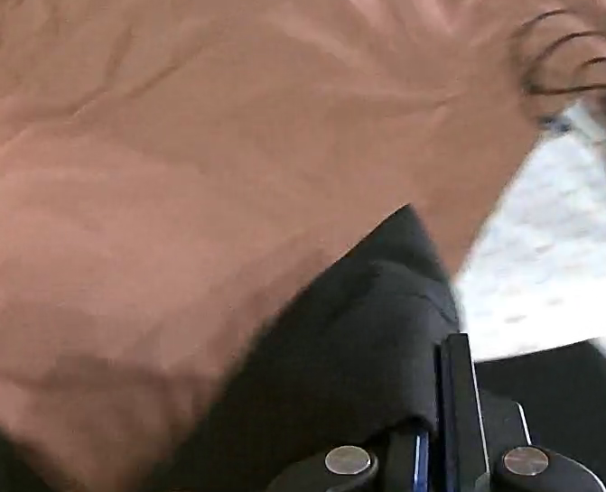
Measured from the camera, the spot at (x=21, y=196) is 13.3 inches away.
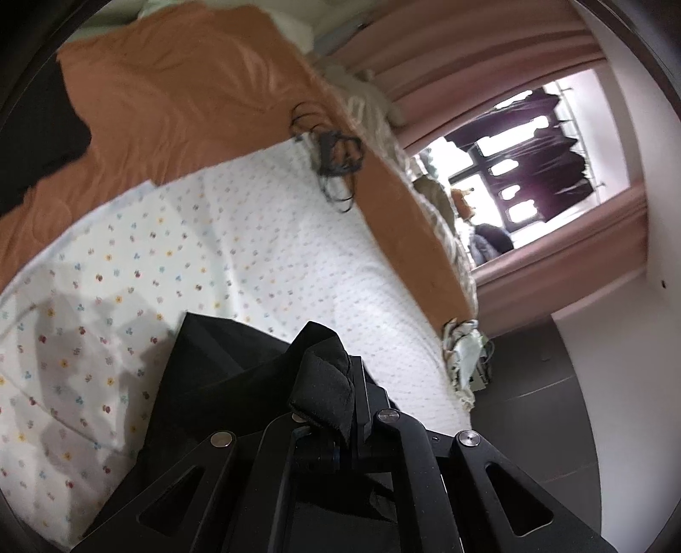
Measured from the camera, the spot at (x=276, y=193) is 18.4 inches away.
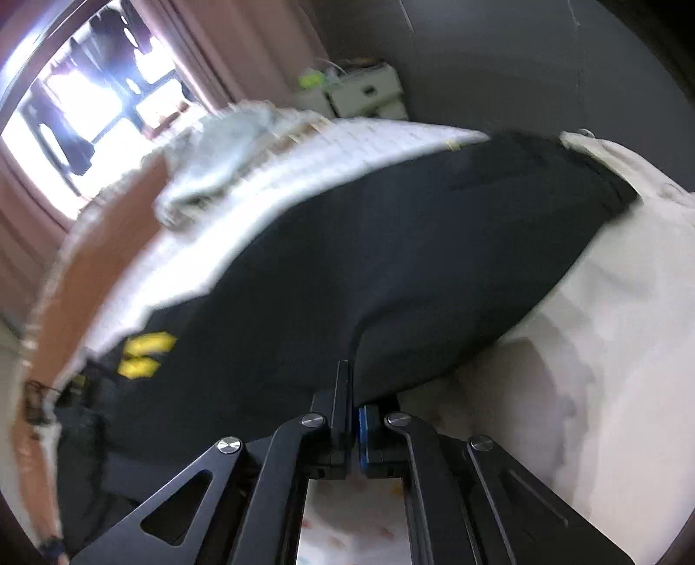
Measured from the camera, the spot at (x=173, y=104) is 47.8 inches away.
